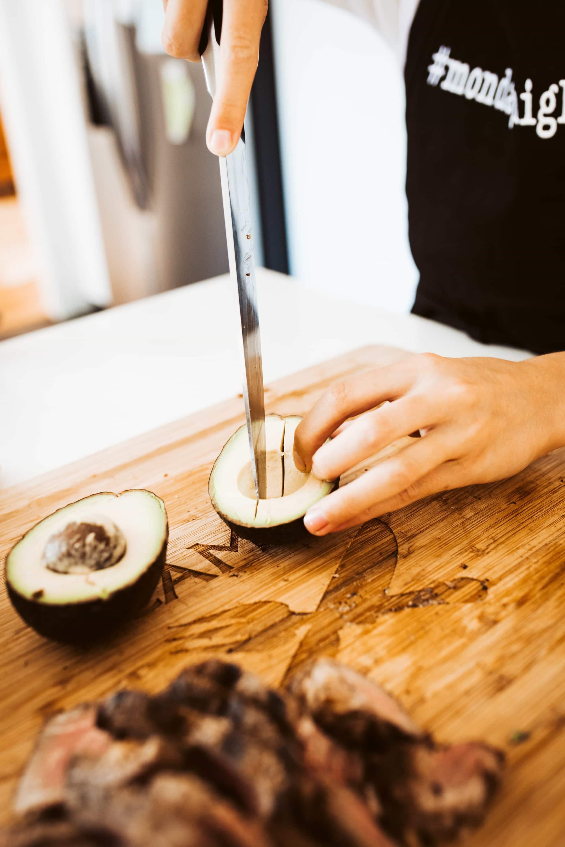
Prompt: Please report the distance between the lens and the avocado pit at (85, 546). I need it in m.
Response: approx. 0.443 m

Prompt: Could you estimate how far the avocado half with pit at (89, 566) is from the camera? I need it in m.
Response: approx. 0.444 m

Prompt: What depth would a depth sensor at the camera report for the spot at (184, 600)? I need it in m.
Response: approx. 0.477 m

Prompt: Looking at this photo, what's the depth of the spot at (50, 566)? I need it in m.
Response: approx. 0.445 m

Prompt: Depth of the spot at (421, 415) from the viewer? I need it in m.
Response: approx. 0.485 m

Prompt: The avocado pit at (85, 546) and the avocado half with pit at (89, 566): distance? I need it in m.
Response: approx. 0.009 m

Prompt: Work out how far the spot at (521, 672) is from the spot at (184, 600). I need it in m.
Response: approx. 0.163 m

